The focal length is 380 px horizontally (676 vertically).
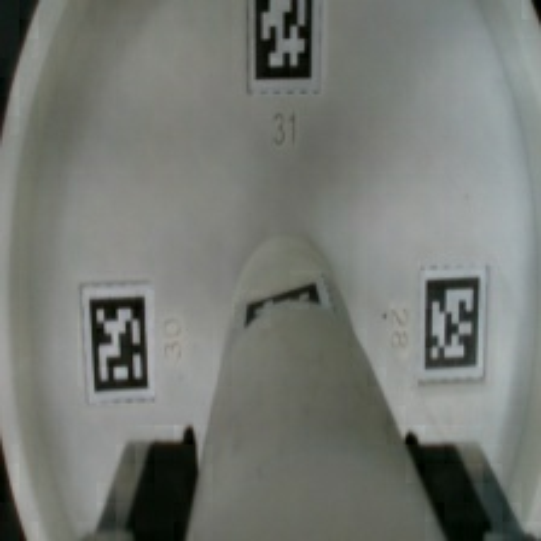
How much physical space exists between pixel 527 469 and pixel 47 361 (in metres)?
0.195

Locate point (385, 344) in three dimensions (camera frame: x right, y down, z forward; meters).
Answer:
(0.044, 0.018, 0.153)

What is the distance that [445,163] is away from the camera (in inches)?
5.74

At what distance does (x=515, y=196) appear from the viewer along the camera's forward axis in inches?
5.82

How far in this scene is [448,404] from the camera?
6.13 inches

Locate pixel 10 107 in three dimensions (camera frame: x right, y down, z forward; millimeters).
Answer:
(-91, -31, 131)

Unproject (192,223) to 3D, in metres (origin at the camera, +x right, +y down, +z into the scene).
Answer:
(-0.032, -0.009, 0.146)

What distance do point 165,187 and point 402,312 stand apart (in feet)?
0.315

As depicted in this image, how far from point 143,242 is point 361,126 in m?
0.086

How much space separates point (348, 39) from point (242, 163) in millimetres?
46

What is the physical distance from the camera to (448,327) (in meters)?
0.152

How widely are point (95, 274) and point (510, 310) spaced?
0.163m

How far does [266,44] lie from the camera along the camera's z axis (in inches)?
5.50

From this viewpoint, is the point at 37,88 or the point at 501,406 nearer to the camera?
the point at 37,88

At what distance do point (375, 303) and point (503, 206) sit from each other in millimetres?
53

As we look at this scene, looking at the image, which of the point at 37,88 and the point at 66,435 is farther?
the point at 66,435

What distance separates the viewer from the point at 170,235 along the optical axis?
0.481 feet

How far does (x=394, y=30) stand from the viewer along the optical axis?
0.139 meters

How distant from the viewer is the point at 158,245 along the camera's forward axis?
147 millimetres

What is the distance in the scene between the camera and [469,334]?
153 millimetres
